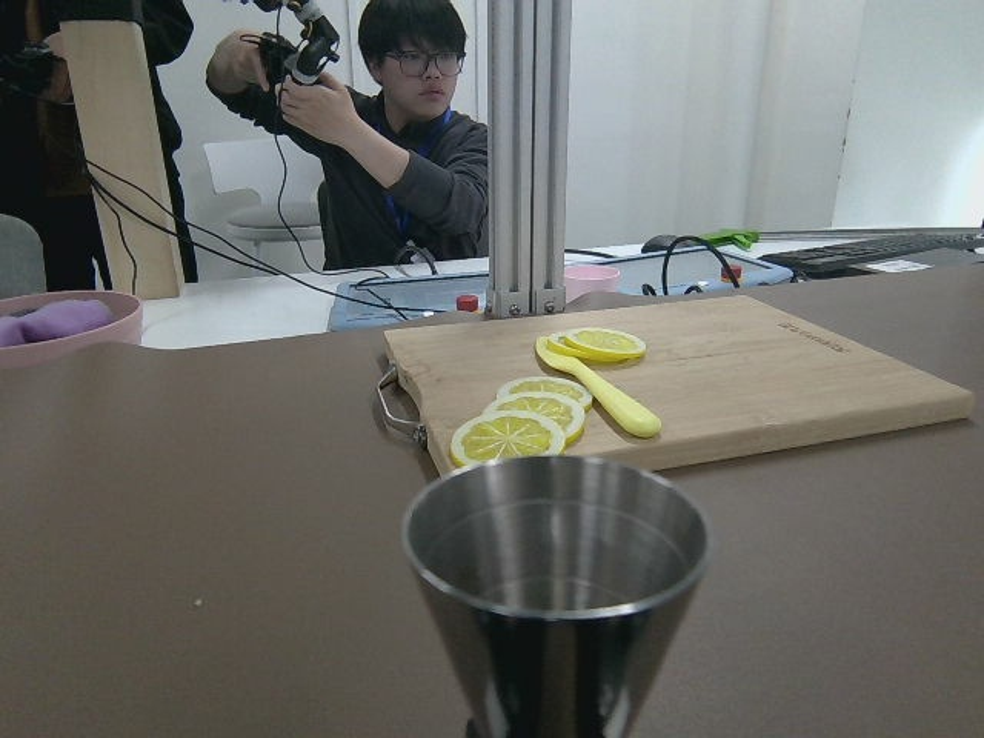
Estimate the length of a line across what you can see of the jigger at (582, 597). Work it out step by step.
Actual size ≈ 3.9 cm
Endpoints: (425, 597), (689, 597)
Apparent size = 689 − 425 = 264 px
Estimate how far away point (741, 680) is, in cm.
24.9
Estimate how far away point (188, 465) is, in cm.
40.0
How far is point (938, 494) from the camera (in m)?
0.36
